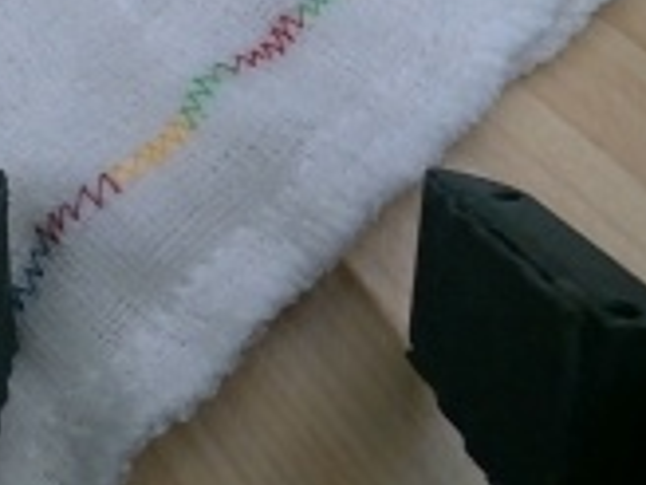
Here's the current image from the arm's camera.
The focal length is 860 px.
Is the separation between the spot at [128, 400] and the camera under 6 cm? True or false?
False
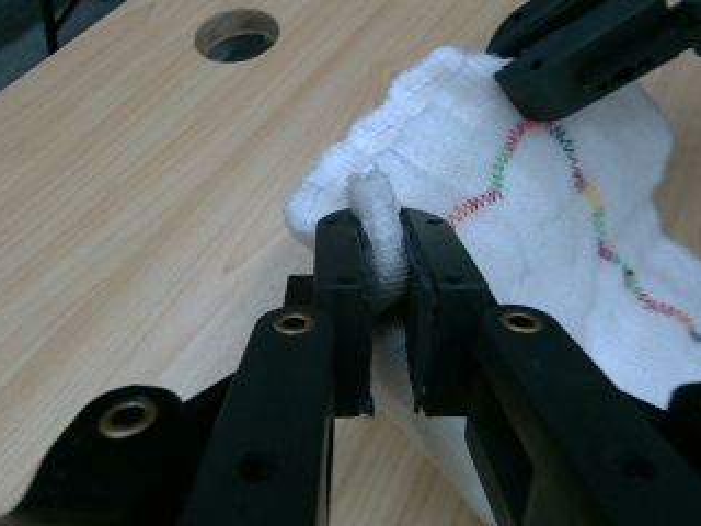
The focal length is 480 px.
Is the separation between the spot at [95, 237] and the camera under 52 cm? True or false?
True
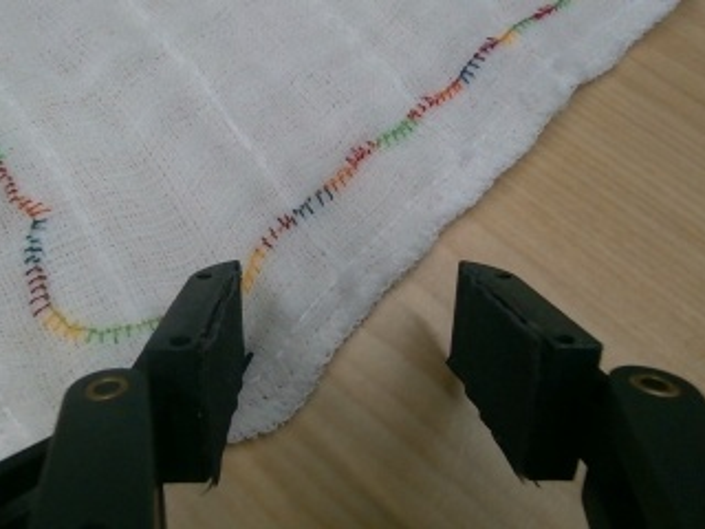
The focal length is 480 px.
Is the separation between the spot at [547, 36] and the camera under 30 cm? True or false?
True
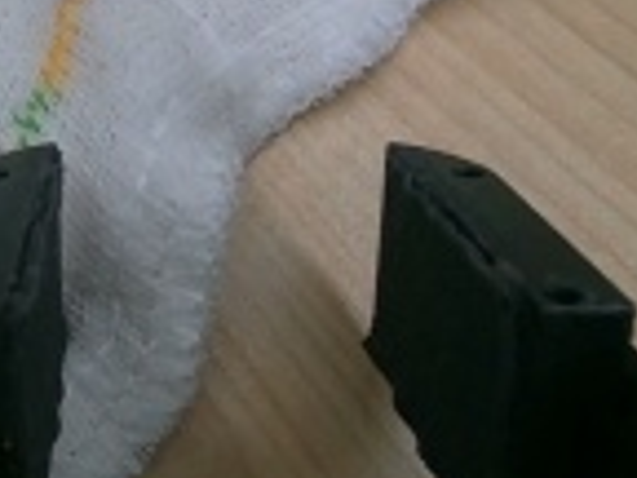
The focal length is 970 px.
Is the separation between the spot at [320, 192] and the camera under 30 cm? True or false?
True
